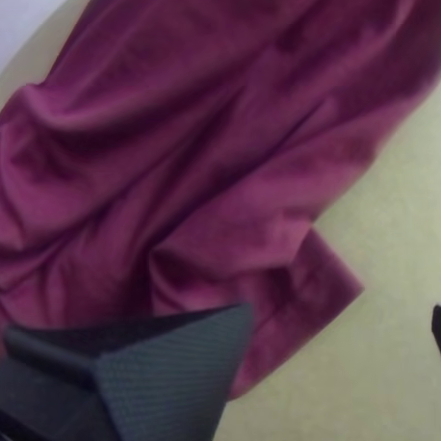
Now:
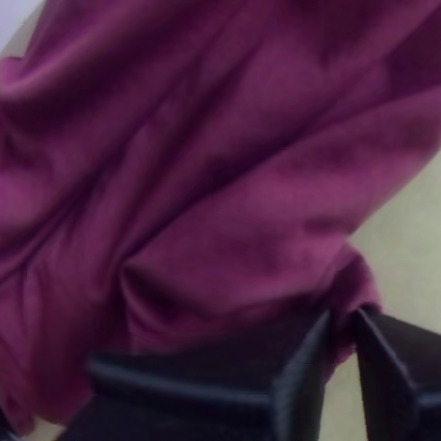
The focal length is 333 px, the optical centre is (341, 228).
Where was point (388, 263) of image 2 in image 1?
[350, 246]
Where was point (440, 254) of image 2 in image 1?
[390, 239]
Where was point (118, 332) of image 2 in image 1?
[139, 310]
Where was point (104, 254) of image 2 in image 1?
[130, 245]
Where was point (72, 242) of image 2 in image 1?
[100, 237]
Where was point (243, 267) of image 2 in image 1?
[244, 249]
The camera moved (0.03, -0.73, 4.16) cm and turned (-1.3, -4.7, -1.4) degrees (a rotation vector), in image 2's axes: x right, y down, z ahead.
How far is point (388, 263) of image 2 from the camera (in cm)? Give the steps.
Same point in image 1: (350, 246)
Lens distortion: small
Without the rotation = (350, 246) rotated by (1.3, 4.7, 1.4) degrees = (377, 239)
Disparity in y = 239 - 263 = -24 px
Pixels from centre = 239 - 228 = 11 px
Depth = (focal length * move down - pixels from centre * move ahead) / disparity = (333 * (-0.73) - 11 * 4.16) / (-24) = (-243.09 - 45.76) / (-24) = -288.85 / (-24) = 12.0 cm
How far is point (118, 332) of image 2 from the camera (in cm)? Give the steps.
Same point in image 1: (139, 310)
Lens distortion: too large to triangulate
Depth by eye: about 11.0 cm
